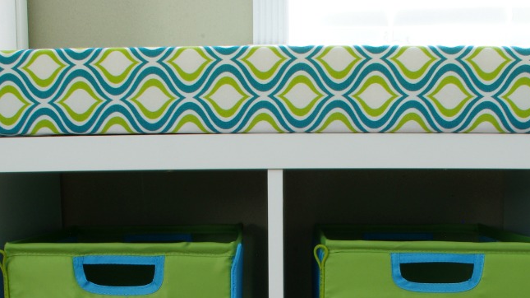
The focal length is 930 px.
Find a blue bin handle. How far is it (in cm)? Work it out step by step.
Pixel: (437, 258)
Edge pixels: (393, 270), (482, 272)
Size in pixels = √((482 − 393)² + (272 − 270)²) = 89 px
True size ≈ 10.5 cm
Depth = focal length × true size / size in pixels = 930 × 10.5 / 89 = 109.7 cm
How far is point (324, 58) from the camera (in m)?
1.06
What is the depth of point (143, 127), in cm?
107.7
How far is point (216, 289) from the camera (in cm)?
109.9
